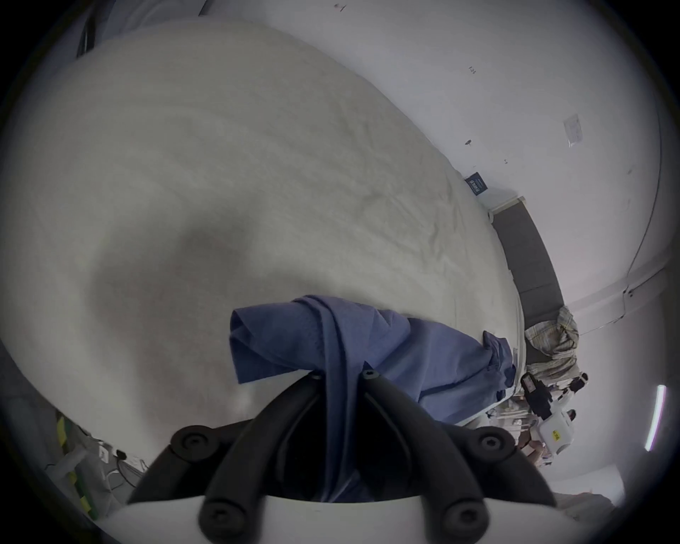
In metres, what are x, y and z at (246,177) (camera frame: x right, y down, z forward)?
(-0.082, -0.083, 0.151)

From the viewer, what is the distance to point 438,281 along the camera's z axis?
30.5 centimetres

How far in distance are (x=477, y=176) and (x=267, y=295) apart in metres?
1.436

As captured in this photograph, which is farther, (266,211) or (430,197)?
(430,197)

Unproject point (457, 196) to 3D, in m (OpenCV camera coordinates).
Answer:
(0.433, -0.282, 0.631)

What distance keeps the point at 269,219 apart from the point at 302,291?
66mm

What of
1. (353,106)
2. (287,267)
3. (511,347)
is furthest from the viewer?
(511,347)

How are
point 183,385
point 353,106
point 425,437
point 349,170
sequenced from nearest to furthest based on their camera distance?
point 425,437, point 183,385, point 349,170, point 353,106

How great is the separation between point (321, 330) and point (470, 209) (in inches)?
35.45

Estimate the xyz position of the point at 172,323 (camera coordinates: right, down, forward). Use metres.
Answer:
(-0.103, 0.032, 0.094)

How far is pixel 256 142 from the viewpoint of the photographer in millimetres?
167

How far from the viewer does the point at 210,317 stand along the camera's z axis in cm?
11.0

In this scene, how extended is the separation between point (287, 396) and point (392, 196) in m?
0.295

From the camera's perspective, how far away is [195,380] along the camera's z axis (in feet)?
0.303

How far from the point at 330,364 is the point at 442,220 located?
423mm

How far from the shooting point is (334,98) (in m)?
0.305

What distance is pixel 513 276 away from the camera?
899mm

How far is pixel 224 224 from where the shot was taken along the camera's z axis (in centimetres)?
13.1

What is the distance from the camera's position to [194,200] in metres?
0.119

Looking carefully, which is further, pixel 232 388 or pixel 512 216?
pixel 512 216

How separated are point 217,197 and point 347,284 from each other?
13.6 cm

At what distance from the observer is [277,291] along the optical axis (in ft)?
0.473

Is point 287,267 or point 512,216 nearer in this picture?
point 287,267
